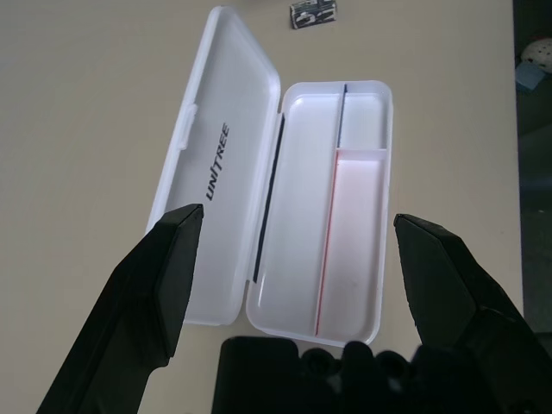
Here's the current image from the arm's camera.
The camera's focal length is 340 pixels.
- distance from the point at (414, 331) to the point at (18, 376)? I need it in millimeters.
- 296 mm
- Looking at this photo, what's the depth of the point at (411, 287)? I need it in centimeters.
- 10.4 cm
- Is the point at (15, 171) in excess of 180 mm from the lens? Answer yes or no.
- yes
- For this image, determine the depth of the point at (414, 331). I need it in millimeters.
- 209 mm
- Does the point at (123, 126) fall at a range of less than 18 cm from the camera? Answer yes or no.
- no
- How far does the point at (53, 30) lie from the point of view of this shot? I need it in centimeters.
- 42.3 cm
